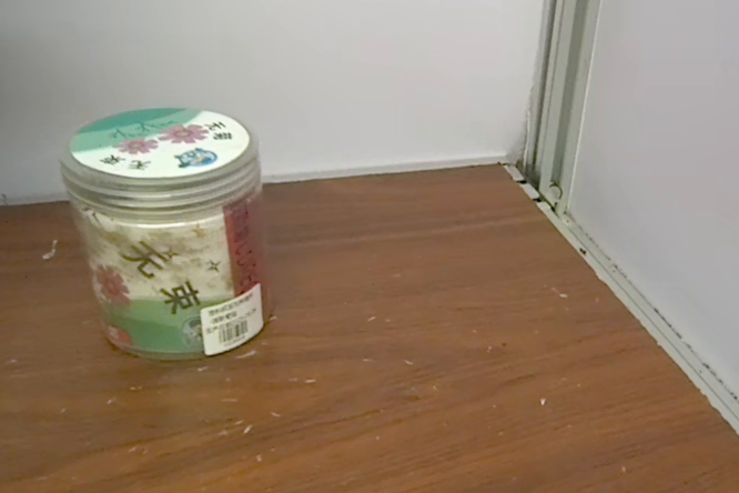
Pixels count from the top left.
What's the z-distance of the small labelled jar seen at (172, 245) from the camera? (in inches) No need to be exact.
13 inches

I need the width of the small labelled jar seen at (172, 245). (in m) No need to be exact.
0.08 meters

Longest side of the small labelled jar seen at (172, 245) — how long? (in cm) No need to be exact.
11 centimeters

